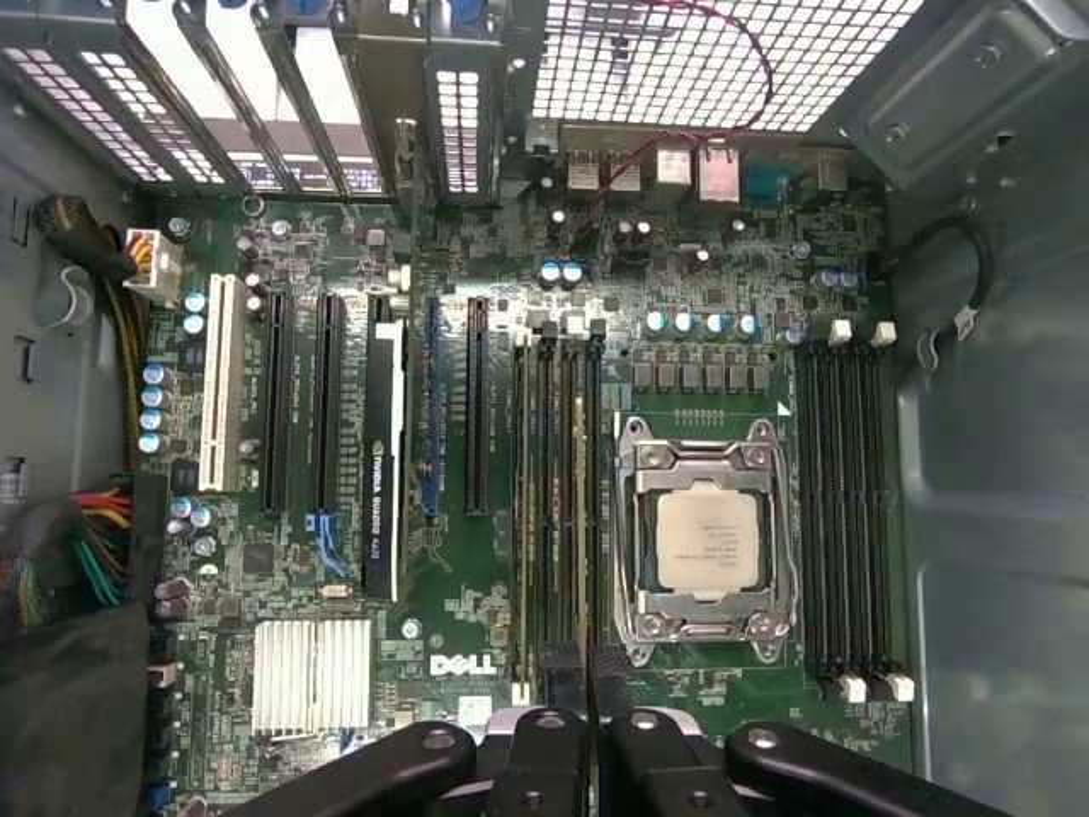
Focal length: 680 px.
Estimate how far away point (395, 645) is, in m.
0.27
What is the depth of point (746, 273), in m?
0.30
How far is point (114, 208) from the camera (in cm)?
25.9
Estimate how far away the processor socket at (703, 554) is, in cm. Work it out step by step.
Physical size ≈ 8.2 cm
Edge pixels: (701, 441), (706, 640)
Apparent size = √((706 - 701)² + (640 - 441)²) = 199 px
Distance = focal length · physical size / apparent size = 680 · 8.2 / 199 = 28.0 cm
